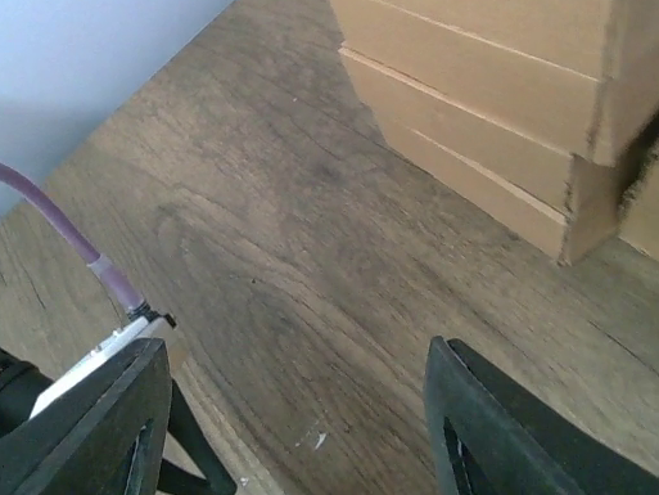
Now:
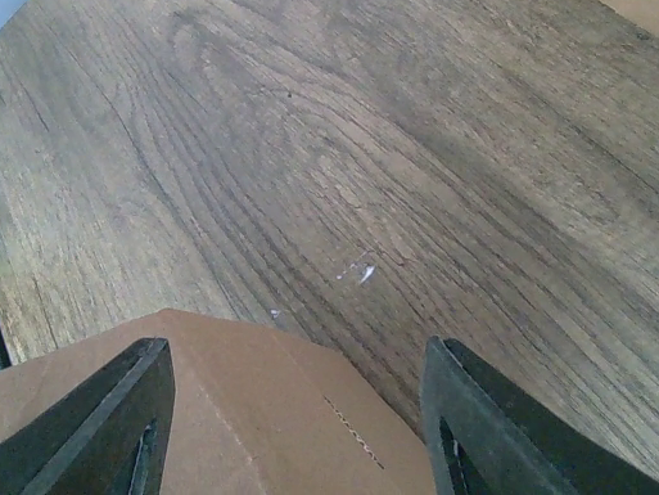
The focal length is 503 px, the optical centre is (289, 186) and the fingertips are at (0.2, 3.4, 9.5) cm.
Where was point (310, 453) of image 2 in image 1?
out of view
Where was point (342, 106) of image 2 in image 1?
[296, 291]
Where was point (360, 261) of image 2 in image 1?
[314, 429]
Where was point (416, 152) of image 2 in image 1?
[355, 331]
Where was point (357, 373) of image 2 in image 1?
out of view
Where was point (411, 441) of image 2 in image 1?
out of view
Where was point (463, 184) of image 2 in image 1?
[392, 358]
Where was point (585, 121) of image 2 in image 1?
[479, 305]
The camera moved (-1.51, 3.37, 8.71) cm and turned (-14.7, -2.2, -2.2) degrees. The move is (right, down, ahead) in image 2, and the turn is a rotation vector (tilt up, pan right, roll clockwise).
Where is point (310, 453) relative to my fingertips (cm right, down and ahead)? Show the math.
In image 1: out of view, so can't triangulate
Depth ~ 15.0 cm
Right of the camera = (x - centre x) * depth / focal length = (310 - 289) * 15.0 / 503 = 0.6 cm
Down from the camera = (y - centre y) * depth / focal length = (453 - 186) * 15.0 / 503 = 8.0 cm
From the fingertips = (right, down, depth) - fingertips = (0.6, 8.0, 15.0) - (0.2, 3.4, 9.5) = (0.4, 4.6, 5.5) cm
Between the fingers? no
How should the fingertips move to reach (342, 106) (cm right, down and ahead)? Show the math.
In image 1: (296, 291)
Lens distortion: small
With the camera's turn undone = (296, 291) rotated by (14.7, 2.2, 2.2) degrees = (314, 161)
Shift in y = 161 - 106 = 55 px
Pixels from centre = 161 - 186 = -25 px
Depth = (focal length * move down - pixels from centre * move ahead) / shift = (503 * 3.37 - (-25) * 8.71) / 55 = (1695.11 - (-217.75)) / 55 = 1912.86 / 55 = 34.8 cm
Right of the camera = (x - centre x) * depth / focal length = (342 - 289) * 34.8 / 503 = 3.7 cm
Down from the camera = (y - centre y) * depth / focal length = (106 - 186) * 34.8 / 503 = -5.5 cm
From the fingertips = (right, down, depth) - fingertips = (3.7, -5.5, 34.8) - (0.2, 3.4, 9.5) = (3.5, -8.9, 25.3) cm
Between the fingers? no
